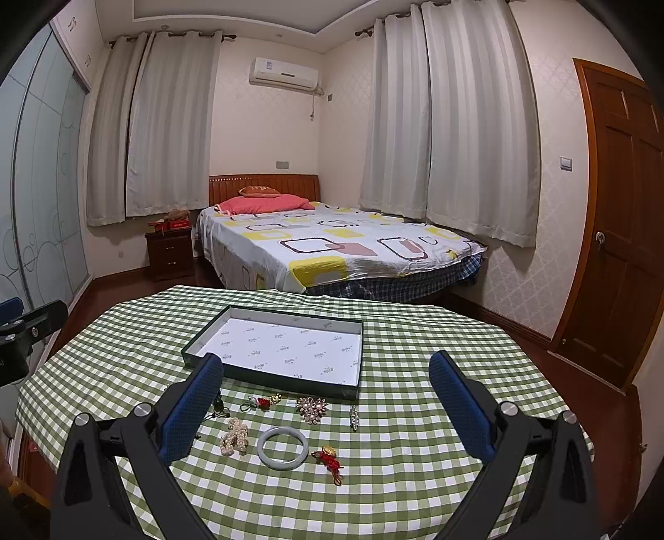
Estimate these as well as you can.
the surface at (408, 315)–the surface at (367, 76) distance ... 2.6 metres
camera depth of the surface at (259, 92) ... 2.2 metres
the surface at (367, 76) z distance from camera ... 2.0 metres
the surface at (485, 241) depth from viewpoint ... 1.5 metres
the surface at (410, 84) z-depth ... 1.6 metres
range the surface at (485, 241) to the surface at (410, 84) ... 1.5 metres
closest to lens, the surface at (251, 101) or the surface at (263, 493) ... The surface at (263, 493)
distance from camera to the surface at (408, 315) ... 0.7 metres
